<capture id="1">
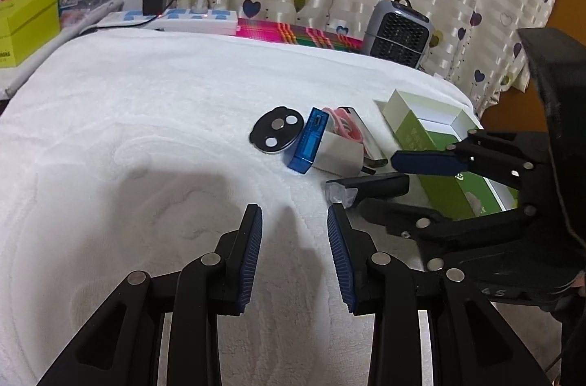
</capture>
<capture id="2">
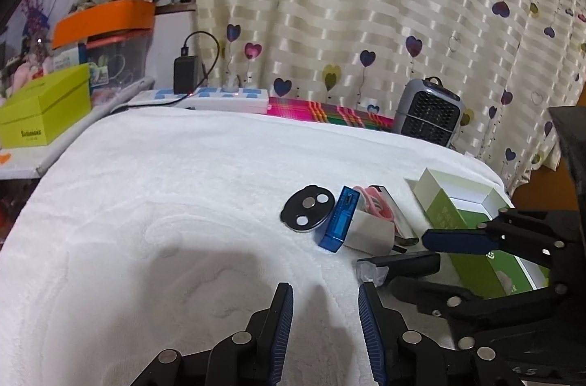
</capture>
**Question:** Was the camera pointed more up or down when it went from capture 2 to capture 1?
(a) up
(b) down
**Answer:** b

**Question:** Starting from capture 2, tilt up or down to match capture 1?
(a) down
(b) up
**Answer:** a

